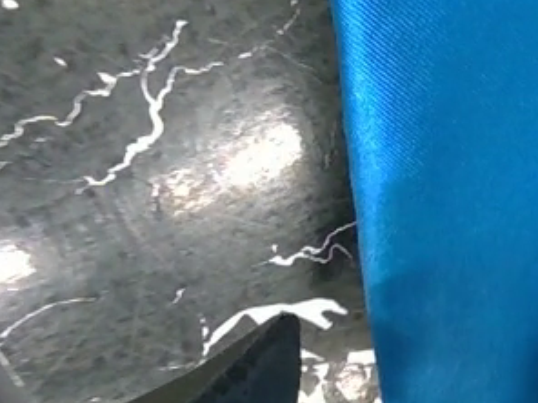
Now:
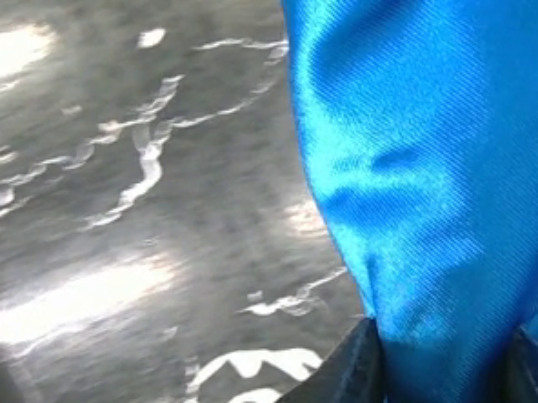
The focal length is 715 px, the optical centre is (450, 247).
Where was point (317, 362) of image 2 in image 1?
[341, 309]
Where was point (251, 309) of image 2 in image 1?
[270, 261]
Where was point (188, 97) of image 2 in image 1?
[195, 43]
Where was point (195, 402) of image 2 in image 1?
hidden
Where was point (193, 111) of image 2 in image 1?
[202, 58]
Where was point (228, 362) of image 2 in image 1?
[244, 318]
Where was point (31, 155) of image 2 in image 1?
[7, 115]
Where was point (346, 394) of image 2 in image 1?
on the gripper
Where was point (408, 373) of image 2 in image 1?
moved
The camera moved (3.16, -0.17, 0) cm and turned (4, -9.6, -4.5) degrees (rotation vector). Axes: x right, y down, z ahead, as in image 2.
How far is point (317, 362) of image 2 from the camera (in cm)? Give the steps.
In image 1: (341, 309)
Lens distortion: small
With the camera's turn undone = (341, 309) rotated by (-4, 9.6, 4.5) degrees = (455, 355)
Disparity in x = 455 - 317 = 138 px
Pixels from centre = 455 - 450 = 5 px
Depth = (focal length * move right - pixels from centre * move ahead) / disparity = (715 * 3.16 - 5 * 0) / 138 = (2259.4 - 0) / 138 = 2259.4 / 138 = 16.4 cm
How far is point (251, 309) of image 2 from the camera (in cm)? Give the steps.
In image 1: (270, 261)
Lens distortion: small
With the camera's turn undone = (270, 261) rotated by (-4, 9.6, 4.5) degrees = (390, 301)
Disparity in x = 390 - 251 = 139 px
Pixels from centre = 390 - 450 = -60 px
Depth = (focal length * move right - pixels from centre * move ahead) / disparity = (715 * 3.16 - (-60) * 0) / 139 = (2259.4 - 0) / 139 = 2259.4 / 139 = 16.3 cm
